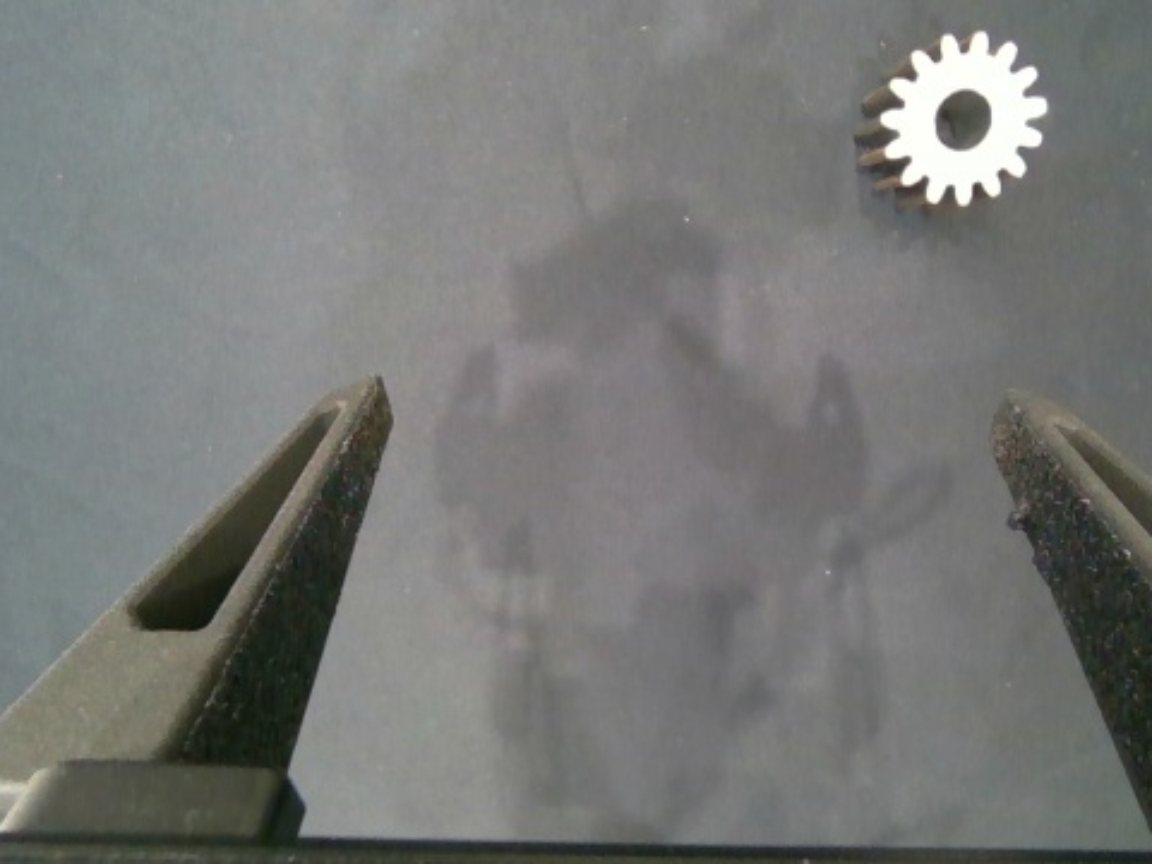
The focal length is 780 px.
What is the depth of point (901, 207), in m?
0.23
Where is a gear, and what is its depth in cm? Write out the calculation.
Position in the image: (958, 85)
Opposite edges: (905, 66), (999, 181)
Apparent span = √((999 − 905)² + (181 − 66)²) = 149 px
Actual span ≈ 3.9 cm
Depth = focal length × actual span / apparent span = 780 × 3.9 / 149 = 20.4 cm
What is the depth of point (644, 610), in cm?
25.9
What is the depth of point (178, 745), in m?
0.07
